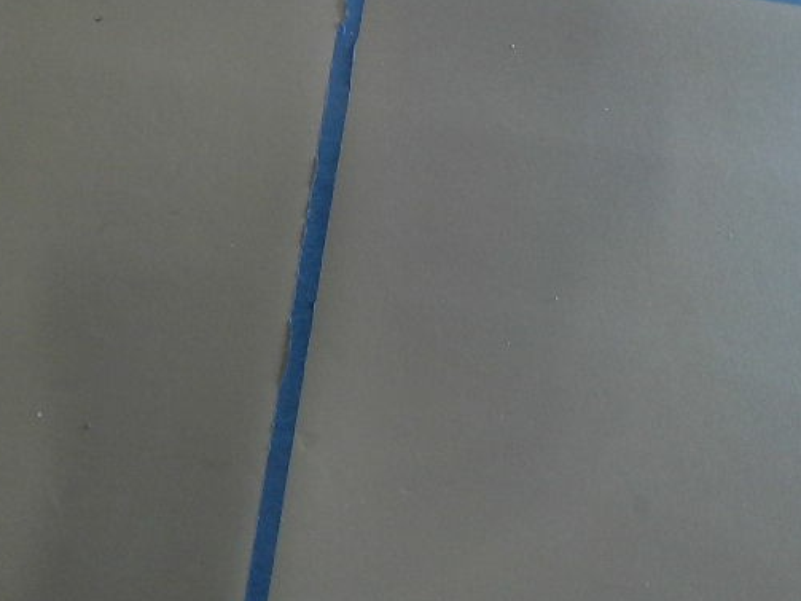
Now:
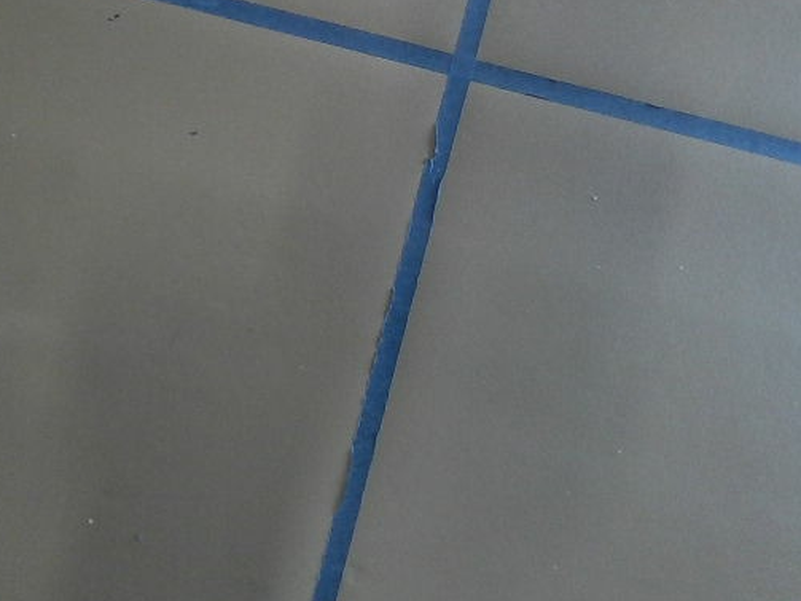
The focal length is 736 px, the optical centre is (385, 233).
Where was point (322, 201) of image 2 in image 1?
[236, 77]
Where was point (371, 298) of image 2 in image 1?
[296, 170]
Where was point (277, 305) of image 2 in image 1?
[202, 185]
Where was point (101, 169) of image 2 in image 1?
[8, 66]
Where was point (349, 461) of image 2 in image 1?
[289, 332]
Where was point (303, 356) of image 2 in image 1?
[233, 234]
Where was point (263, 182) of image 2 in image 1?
[174, 63]
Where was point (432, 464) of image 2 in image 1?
[372, 328]
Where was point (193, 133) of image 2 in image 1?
[97, 19]
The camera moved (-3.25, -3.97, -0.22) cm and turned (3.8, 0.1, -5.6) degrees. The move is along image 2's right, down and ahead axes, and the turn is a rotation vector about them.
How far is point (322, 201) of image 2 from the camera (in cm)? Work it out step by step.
In image 1: (236, 77)
Lens distortion: small
Without the rotation = (236, 77) rotated by (-3.8, -0.1, 5.6) degrees = (250, 114)
Shift in y = 114 − 201 = -87 px
Pixels from centre = 114 − 233 = -119 px
Depth = (focal length × move down − pixels from centre × move ahead) ÷ shift = (736 × (-3.97) − (-119) × (-0.22)) ÷ (-87) = (-2921.92 − 26.18) ÷ (-87) = -2948.1 ÷ (-87) = 33.9 cm
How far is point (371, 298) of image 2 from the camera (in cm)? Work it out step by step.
In image 1: (296, 170)
Lens distortion: small
Without the rotation = (296, 170) rotated by (-3.8, -0.1, 5.6) degrees = (299, 210)
Shift in y = 210 − 298 = -88 px
Pixels from centre = 210 − 233 = -23 px
Depth = (focal length × move down − pixels from centre × move ahead) ÷ shift = (736 × (-3.97) − (-23) × (-0.22)) ÷ (-88) = (-2921.92 − 5.06) ÷ (-88) = -2926.98 ÷ (-88) = 33.3 cm
